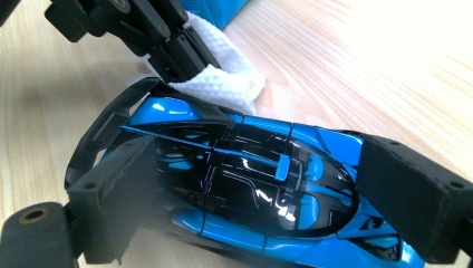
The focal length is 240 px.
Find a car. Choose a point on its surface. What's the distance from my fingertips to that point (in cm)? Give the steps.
Where the fingertips would meet: pixel (255, 147), depth: about 11.2 cm
Car: pixel (258, 197), depth: about 9.1 cm
Ahead = object depth - fingertip depth = 9.1 - 11.2 = -2.1 cm
Right of the fingertips: about 0.0 cm
Down from the fingertips: about 1.7 cm
Total distance = sqrt(ahead^2 + right^2 + down^2) = sqrt((-2.1)^2 + 0.0^2 + 1.7^2) = 2.7 cm
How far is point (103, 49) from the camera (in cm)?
20.5
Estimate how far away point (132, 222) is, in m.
0.069
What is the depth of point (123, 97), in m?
0.122
